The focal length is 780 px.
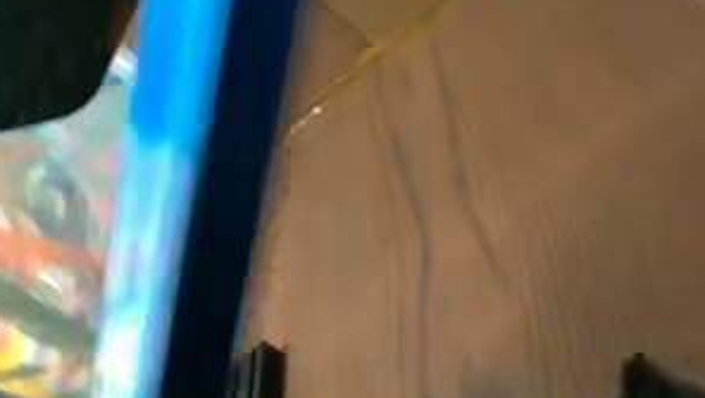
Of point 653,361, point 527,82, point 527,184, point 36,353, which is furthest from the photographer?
point 36,353

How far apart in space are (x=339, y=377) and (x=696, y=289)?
0.254 m

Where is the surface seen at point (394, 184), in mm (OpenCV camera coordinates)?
(32, -13, 682)

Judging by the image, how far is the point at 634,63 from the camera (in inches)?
21.76

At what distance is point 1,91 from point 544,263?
360 millimetres

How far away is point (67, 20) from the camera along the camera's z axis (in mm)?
211

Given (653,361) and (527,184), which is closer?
(653,361)

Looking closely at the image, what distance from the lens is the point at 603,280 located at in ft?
1.495

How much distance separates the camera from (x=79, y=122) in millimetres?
949

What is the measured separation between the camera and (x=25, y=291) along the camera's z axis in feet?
3.615

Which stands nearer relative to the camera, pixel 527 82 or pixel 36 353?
pixel 527 82

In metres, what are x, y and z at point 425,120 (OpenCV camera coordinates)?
(0.061, -0.071, 0.715)

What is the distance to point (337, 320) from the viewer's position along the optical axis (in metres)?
0.620

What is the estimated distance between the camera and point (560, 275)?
0.480m

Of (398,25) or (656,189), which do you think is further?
(398,25)

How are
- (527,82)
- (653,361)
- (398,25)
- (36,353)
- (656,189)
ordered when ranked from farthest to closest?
(36,353)
(398,25)
(527,82)
(656,189)
(653,361)

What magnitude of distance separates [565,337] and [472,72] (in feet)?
1.026

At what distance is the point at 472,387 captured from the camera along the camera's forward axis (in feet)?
1.558

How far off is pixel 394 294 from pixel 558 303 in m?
0.147

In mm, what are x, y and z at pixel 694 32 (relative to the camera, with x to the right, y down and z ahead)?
(210, -106, 529)

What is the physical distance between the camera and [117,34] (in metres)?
0.229

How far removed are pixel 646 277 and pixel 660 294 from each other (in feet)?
0.049

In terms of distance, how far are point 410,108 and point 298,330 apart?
238 millimetres
